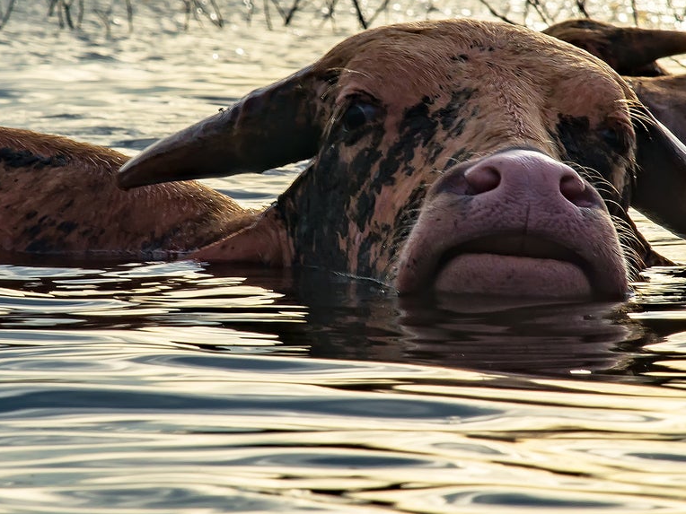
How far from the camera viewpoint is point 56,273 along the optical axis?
5.79 m

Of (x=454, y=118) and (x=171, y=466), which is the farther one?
(x=454, y=118)

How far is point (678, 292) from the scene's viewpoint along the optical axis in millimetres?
5341

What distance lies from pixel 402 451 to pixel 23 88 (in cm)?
1315

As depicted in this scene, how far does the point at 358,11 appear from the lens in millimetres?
14143

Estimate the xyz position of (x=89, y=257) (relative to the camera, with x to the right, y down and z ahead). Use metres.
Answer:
(-0.86, 0.00, 6.17)

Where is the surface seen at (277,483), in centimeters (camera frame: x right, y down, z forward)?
(-10, 36, 290)

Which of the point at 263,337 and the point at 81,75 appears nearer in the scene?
the point at 263,337

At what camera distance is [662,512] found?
2642 mm

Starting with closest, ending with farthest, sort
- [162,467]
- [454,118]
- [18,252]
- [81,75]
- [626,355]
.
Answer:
[162,467] → [626,355] → [454,118] → [18,252] → [81,75]

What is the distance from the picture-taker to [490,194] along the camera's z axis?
4.54m

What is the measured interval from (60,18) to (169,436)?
1263 inches

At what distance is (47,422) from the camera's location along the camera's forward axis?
3.46 metres

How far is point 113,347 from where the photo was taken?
14.2 ft

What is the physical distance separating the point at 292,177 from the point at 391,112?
4777mm

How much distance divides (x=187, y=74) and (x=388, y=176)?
1316cm

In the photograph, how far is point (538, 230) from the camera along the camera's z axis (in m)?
4.52

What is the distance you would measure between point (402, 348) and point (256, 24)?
3095cm

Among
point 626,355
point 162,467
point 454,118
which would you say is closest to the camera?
point 162,467

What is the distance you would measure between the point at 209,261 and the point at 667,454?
119 inches

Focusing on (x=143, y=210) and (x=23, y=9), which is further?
(x=23, y=9)

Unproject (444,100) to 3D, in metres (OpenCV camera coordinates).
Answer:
(0.30, -0.46, 5.24)

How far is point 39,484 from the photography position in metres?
2.91
